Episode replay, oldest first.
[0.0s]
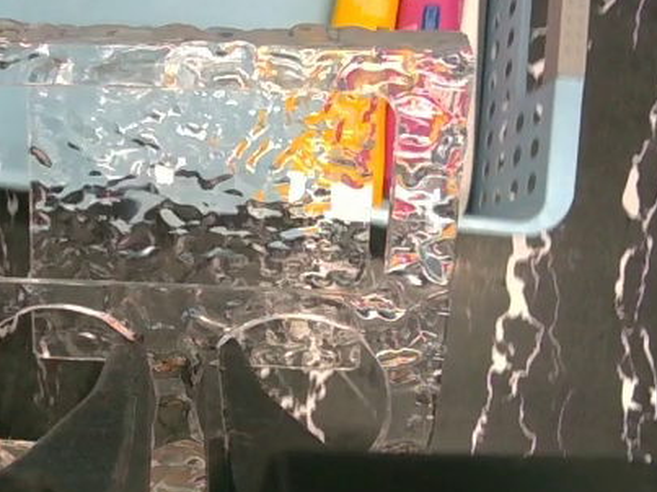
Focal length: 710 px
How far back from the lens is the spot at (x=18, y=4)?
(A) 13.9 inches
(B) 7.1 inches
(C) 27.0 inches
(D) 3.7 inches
(A)
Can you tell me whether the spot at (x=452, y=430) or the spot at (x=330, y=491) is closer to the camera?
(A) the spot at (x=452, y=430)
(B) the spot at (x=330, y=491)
(B)
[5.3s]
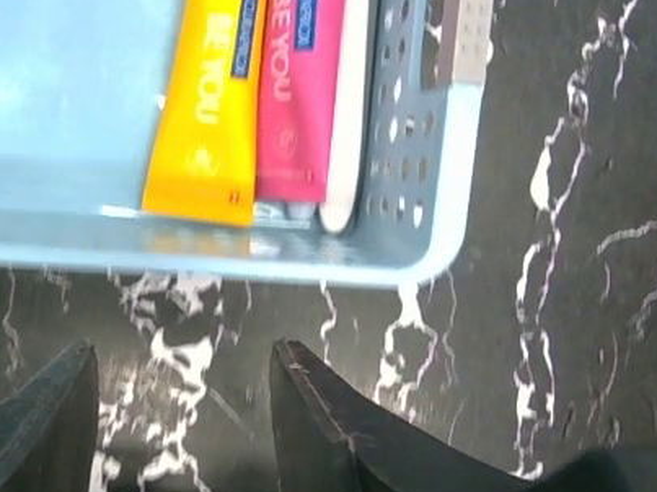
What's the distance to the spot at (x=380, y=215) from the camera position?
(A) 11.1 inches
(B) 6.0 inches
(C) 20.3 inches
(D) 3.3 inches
(A)
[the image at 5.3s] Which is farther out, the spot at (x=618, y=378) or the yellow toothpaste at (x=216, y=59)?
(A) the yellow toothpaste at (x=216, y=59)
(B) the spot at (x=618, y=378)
(B)
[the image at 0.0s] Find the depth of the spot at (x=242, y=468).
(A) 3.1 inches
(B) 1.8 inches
(A)
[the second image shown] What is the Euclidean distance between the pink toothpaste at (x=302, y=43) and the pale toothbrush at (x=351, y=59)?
0.9 inches
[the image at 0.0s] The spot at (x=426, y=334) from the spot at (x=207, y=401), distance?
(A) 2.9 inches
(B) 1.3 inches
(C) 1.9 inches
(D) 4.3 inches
(C)
